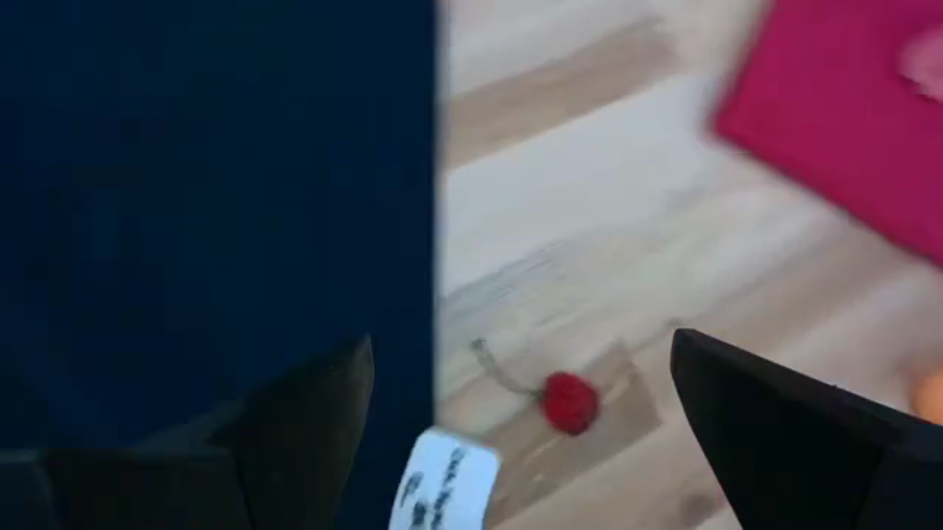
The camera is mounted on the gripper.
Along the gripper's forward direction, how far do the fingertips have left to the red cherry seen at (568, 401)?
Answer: 52 millimetres in the pointing direction.
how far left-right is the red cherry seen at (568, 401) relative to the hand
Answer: Maybe 23 millimetres to the right.
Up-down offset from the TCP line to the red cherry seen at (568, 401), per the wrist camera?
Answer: Nudge it 50 millimetres down.
